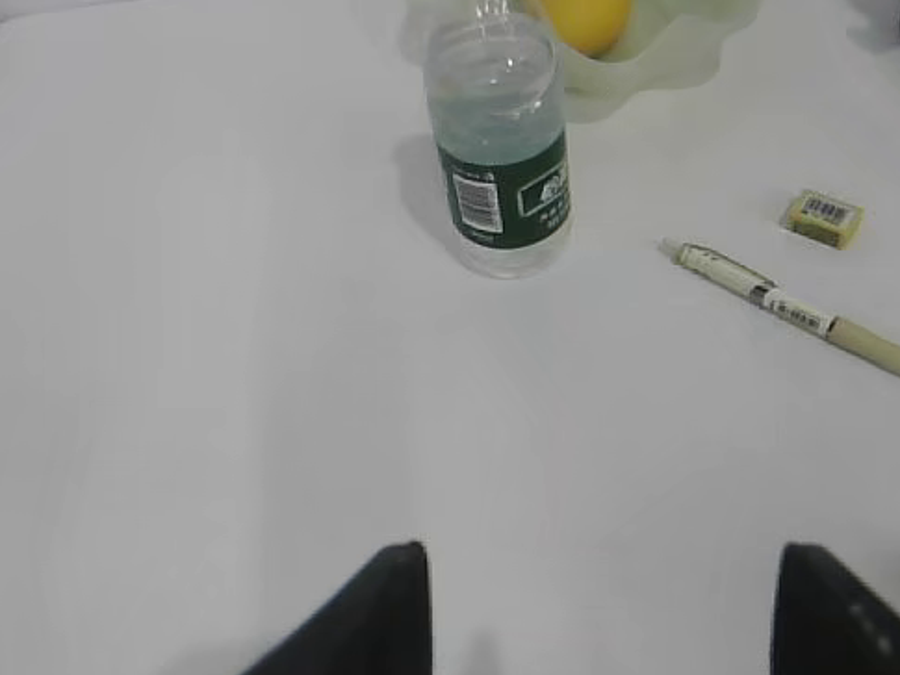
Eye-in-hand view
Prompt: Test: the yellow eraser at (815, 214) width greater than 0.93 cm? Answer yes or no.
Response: yes

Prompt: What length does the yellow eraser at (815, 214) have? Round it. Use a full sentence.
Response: Judging from the image, the yellow eraser at (815, 214) is about 3 cm long.

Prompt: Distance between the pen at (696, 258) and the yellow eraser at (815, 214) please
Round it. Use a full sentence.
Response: The distance from the pen at (696, 258) to the yellow eraser at (815, 214) is 6 cm.

